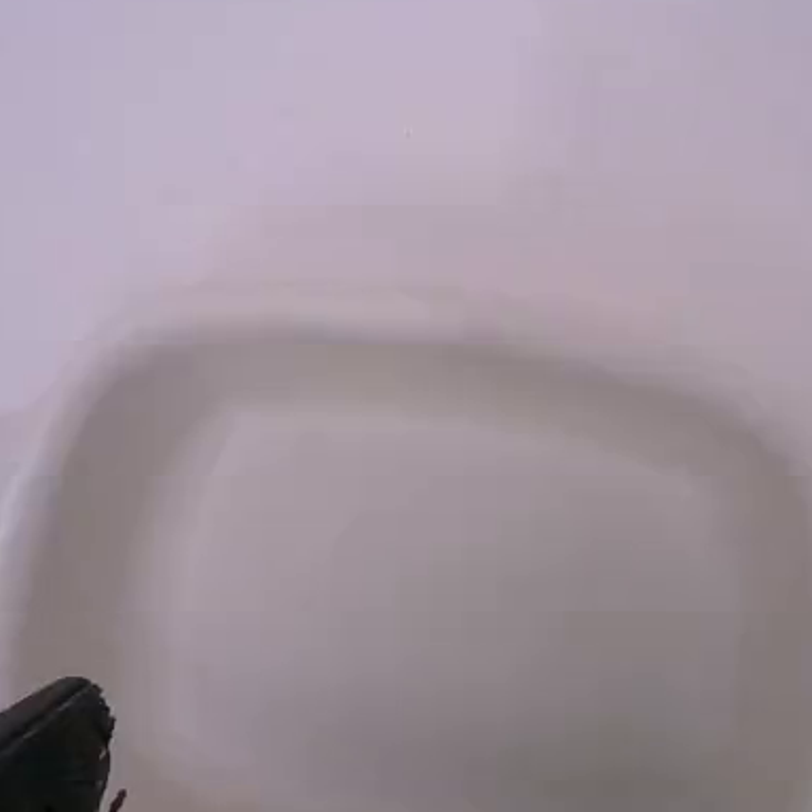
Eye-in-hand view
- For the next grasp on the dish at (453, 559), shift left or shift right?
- left
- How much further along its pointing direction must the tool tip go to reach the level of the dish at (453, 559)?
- 111 mm
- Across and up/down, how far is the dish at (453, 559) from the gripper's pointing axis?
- left by 13 mm; down by 57 mm
